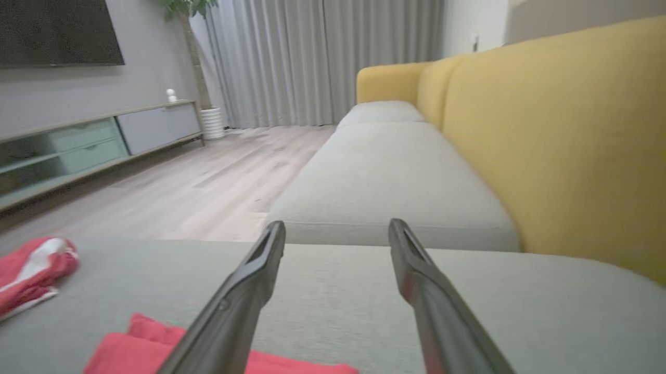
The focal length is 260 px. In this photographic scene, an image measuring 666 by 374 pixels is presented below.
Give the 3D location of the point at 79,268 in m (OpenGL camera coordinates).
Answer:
(-0.397, -0.096, -0.386)

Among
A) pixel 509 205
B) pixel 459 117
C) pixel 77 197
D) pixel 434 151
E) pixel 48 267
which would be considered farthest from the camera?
pixel 77 197

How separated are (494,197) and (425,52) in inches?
122.59

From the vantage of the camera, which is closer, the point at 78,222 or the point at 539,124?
the point at 539,124

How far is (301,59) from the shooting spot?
129.32 inches

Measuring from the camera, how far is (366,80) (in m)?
2.499

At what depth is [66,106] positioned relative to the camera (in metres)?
1.858

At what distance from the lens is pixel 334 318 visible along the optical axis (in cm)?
26.7

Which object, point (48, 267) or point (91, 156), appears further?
point (91, 156)

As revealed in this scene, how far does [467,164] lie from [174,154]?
2.859m

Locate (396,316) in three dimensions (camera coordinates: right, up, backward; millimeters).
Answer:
(66, -114, -267)

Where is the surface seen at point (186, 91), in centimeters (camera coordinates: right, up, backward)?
(-176.9, 140.1, -304.0)

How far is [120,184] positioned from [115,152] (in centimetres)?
24.8

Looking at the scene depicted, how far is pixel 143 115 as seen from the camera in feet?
6.971

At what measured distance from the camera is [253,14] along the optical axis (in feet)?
10.366

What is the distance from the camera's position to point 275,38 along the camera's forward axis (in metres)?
3.242

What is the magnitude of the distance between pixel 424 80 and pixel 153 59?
2.697 m

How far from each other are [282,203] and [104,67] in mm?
2660

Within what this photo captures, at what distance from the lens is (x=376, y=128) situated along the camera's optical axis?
4.002 feet

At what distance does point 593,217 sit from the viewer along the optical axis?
0.398 m

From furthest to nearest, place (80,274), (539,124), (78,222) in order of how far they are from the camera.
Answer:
(78,222) → (539,124) → (80,274)

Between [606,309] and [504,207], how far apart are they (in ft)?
1.056

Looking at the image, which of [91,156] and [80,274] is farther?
[91,156]
